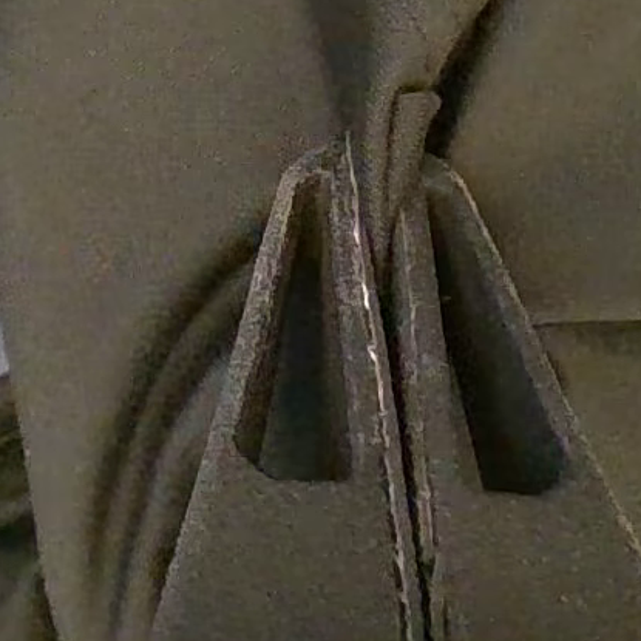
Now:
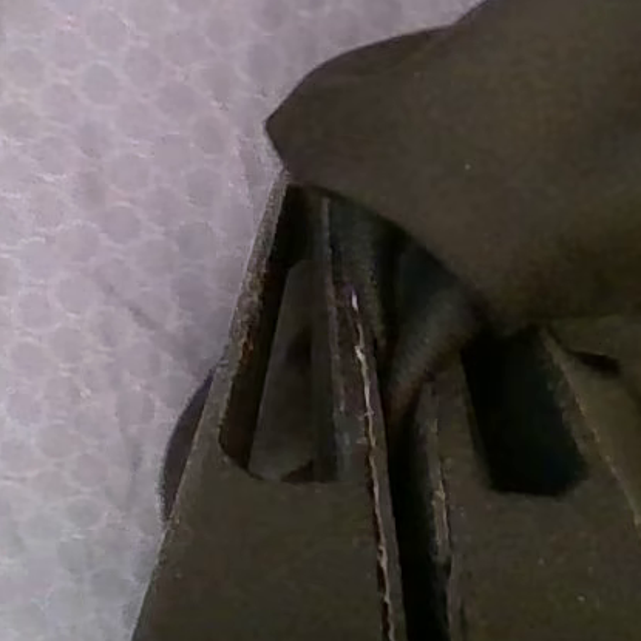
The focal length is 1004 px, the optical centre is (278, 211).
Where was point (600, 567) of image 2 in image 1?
on the gripper
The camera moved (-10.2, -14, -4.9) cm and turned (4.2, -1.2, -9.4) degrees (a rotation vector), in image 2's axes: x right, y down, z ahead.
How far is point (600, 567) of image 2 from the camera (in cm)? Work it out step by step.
Same point in image 1: it moves with the camera, so can't triangulate
Depth by eye ≈ 7.8 cm
